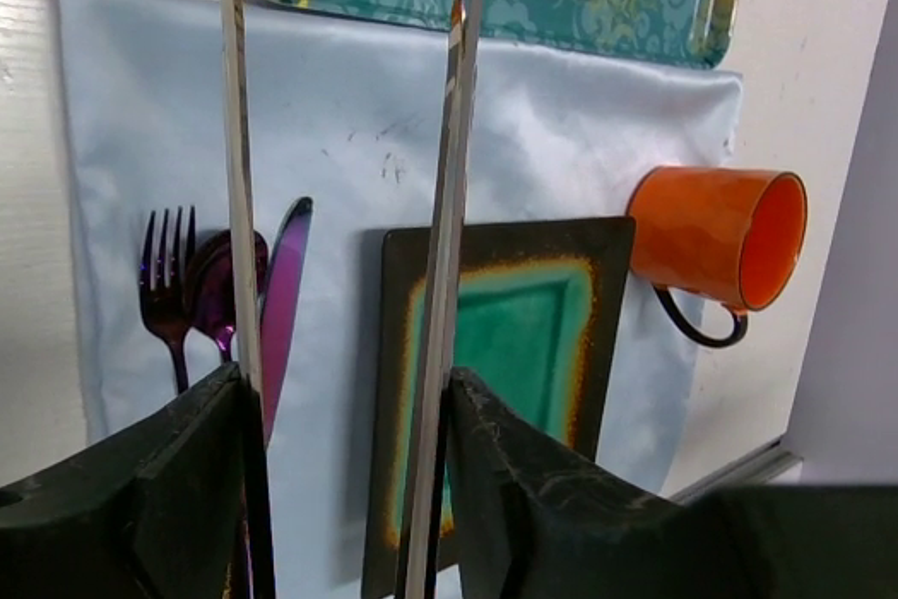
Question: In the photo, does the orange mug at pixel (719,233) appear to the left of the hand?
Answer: No.

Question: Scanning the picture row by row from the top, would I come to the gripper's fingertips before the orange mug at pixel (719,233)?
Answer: No.

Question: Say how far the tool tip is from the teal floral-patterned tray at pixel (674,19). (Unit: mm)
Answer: Around 407 millimetres to the teal floral-patterned tray at pixel (674,19).

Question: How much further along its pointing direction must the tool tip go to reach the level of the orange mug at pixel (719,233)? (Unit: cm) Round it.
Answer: About 21 centimetres.

